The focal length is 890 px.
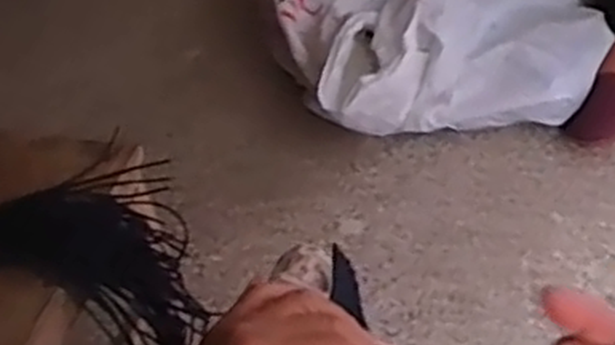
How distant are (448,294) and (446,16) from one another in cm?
38.9

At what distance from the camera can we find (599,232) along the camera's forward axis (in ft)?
3.950

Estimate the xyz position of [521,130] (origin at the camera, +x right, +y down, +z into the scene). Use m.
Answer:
(0.321, -0.063, 1.354)

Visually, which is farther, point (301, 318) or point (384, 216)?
point (384, 216)

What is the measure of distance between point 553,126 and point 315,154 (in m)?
0.355

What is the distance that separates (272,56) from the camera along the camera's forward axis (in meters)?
1.456

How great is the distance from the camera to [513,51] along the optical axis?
4.184 feet

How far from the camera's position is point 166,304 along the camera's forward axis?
2.620 ft

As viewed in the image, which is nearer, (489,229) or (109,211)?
(109,211)

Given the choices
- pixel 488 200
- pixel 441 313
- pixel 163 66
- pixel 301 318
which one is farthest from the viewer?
pixel 163 66

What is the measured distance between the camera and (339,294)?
51.5cm

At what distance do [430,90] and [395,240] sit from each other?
0.732 ft

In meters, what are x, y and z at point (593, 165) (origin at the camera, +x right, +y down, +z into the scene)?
(0.409, -0.010, 1.294)

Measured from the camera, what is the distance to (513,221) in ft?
4.038

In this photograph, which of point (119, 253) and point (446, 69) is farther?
point (446, 69)

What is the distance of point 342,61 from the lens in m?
1.257

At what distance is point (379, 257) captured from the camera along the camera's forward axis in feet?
4.007

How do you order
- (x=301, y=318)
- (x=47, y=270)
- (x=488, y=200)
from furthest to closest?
(x=488, y=200), (x=47, y=270), (x=301, y=318)

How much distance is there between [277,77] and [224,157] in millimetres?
168

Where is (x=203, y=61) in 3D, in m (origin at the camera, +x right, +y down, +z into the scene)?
(-0.178, -0.189, 1.537)

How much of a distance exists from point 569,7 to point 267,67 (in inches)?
19.14

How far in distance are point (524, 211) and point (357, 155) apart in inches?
10.46

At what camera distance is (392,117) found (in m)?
1.215
